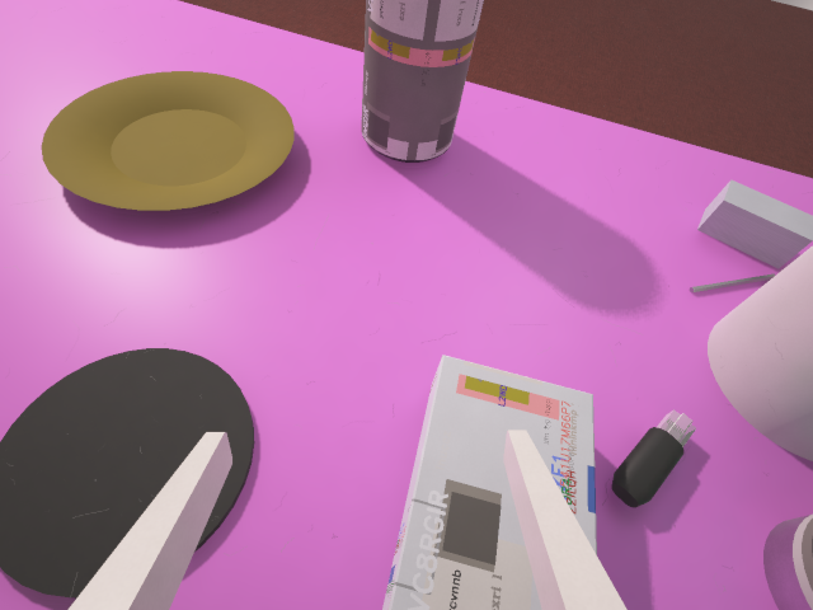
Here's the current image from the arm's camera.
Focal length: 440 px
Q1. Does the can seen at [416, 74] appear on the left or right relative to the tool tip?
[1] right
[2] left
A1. 1

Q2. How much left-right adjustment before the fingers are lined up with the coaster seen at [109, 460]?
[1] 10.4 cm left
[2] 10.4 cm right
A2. 1

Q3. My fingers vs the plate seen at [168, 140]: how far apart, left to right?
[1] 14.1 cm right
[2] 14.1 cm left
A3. 2

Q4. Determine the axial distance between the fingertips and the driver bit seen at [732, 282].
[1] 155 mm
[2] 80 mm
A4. 1

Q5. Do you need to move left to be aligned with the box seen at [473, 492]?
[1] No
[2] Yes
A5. 1

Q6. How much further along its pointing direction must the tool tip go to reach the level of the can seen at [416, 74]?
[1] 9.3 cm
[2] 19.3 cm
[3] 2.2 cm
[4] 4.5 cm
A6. 2

